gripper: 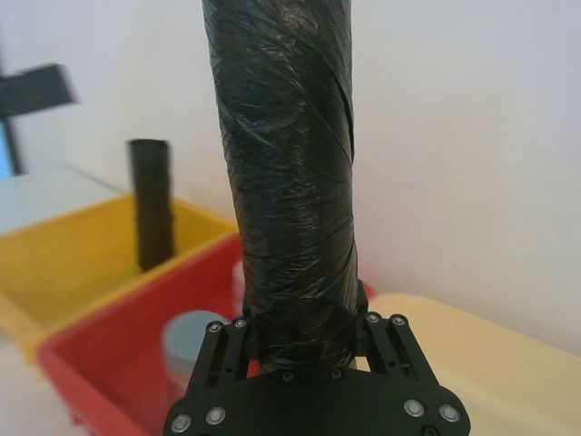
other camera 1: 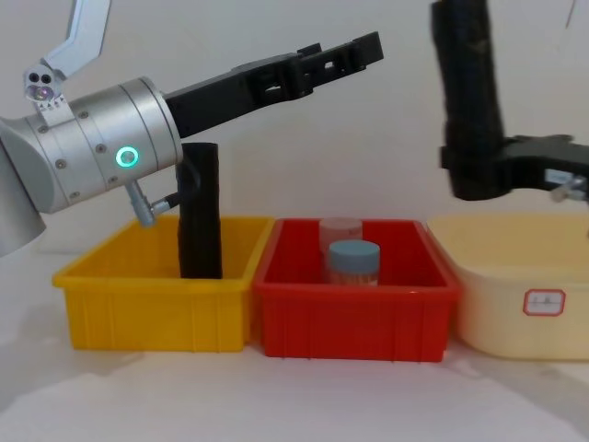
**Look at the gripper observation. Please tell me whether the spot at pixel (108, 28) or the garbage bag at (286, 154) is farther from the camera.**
spot at pixel (108, 28)

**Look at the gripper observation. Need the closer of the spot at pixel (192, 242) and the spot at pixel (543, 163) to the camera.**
spot at pixel (543, 163)

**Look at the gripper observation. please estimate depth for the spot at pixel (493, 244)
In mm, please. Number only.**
338

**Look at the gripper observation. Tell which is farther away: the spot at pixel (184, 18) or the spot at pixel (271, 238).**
spot at pixel (184, 18)

